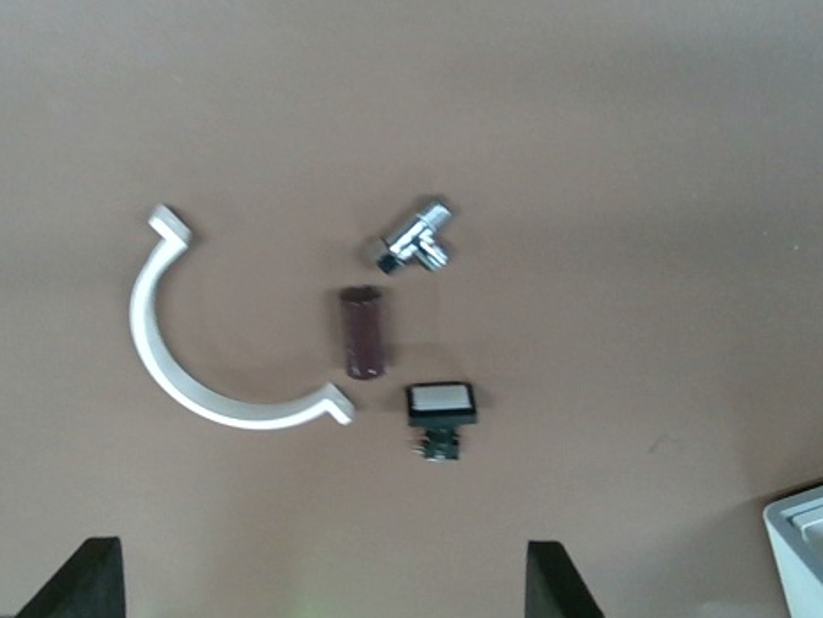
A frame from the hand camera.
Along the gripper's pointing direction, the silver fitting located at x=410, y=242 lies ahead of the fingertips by 29.1cm.
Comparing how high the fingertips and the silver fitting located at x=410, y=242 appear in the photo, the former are lower.
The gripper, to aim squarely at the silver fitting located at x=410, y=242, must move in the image up.
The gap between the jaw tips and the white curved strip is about 35.8cm.
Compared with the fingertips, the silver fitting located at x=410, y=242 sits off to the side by 3.8cm right.
